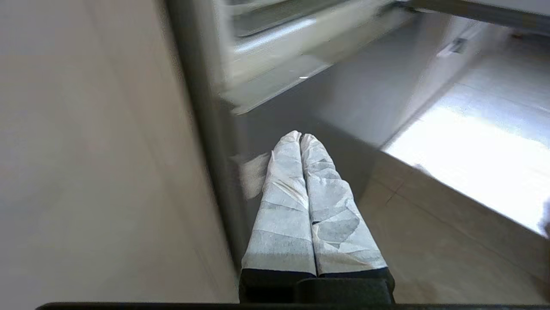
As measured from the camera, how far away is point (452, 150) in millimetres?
1387

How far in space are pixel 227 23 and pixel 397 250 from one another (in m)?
1.016

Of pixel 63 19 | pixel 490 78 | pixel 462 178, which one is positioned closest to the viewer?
pixel 63 19

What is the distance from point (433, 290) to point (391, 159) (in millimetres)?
589

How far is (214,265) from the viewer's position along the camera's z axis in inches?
32.75

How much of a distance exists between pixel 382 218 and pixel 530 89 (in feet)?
4.600

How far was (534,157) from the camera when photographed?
134.6cm

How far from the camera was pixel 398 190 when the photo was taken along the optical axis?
4.059 feet

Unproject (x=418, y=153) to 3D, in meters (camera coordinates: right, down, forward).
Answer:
(0.714, -0.008, 1.383)

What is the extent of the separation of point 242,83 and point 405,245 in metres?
0.950

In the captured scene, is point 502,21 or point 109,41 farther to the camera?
point 502,21

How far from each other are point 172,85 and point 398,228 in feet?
3.412

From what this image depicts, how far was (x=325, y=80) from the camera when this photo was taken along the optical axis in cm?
50.2

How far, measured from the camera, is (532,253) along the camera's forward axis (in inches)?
41.12

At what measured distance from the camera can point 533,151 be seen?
1.370 metres

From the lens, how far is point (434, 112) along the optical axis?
1601mm

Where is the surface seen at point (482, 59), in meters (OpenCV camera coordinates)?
(1.447, -0.652, 1.934)

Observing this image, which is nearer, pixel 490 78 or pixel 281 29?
pixel 281 29

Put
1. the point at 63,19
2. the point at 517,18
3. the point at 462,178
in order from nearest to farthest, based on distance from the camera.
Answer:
the point at 63,19, the point at 517,18, the point at 462,178

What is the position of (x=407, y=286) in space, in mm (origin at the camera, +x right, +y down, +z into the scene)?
(474, 465, 981)

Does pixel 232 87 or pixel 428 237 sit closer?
pixel 232 87

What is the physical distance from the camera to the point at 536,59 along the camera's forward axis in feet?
6.282

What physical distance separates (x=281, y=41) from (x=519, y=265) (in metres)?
1.199
